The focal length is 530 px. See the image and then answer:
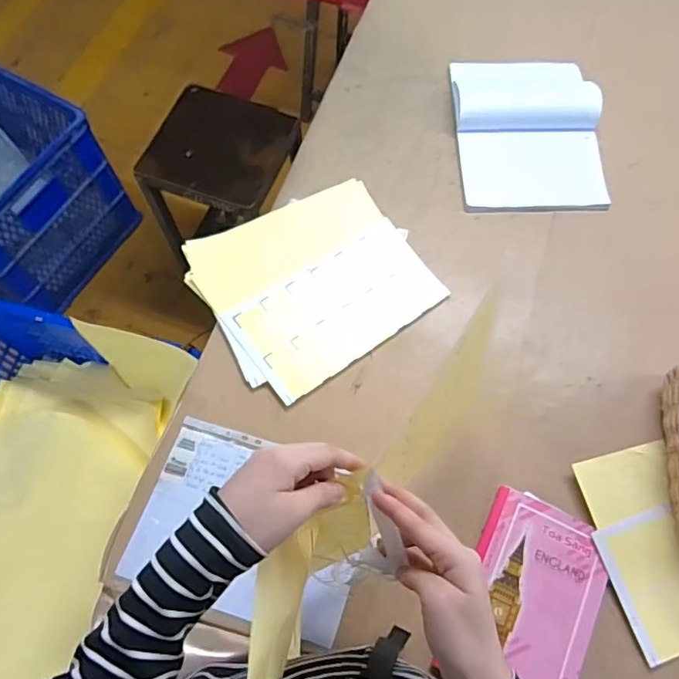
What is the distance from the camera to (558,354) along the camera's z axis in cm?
79.1

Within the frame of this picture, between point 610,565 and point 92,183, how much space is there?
4.863 feet

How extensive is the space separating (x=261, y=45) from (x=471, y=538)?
1869 millimetres

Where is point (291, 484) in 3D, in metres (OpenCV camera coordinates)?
(-0.033, 0.102, 0.368)

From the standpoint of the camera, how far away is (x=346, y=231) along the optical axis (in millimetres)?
879

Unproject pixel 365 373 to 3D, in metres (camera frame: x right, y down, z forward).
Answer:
(0.040, 0.053, 0.788)

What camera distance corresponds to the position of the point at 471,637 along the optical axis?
32.9 centimetres

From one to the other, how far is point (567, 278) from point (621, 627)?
512mm

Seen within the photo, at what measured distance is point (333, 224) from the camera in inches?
34.87

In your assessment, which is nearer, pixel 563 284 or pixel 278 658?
pixel 278 658

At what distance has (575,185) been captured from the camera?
92.1 centimetres

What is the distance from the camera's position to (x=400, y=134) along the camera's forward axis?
96.9 cm

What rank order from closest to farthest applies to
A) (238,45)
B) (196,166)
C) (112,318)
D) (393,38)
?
(393,38) < (196,166) < (112,318) < (238,45)

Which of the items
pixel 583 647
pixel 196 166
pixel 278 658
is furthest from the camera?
pixel 196 166

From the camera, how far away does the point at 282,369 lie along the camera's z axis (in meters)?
0.787

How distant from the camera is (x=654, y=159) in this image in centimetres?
95.4

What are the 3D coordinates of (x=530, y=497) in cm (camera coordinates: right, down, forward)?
(26.2, 21.6, 69.7)

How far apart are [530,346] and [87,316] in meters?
1.281

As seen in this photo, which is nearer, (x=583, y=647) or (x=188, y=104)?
(x=583, y=647)

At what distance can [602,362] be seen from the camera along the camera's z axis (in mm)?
788

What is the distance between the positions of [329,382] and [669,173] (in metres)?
0.723

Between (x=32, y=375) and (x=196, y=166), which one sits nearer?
(x=32, y=375)

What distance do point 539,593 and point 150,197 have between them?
45.03 inches
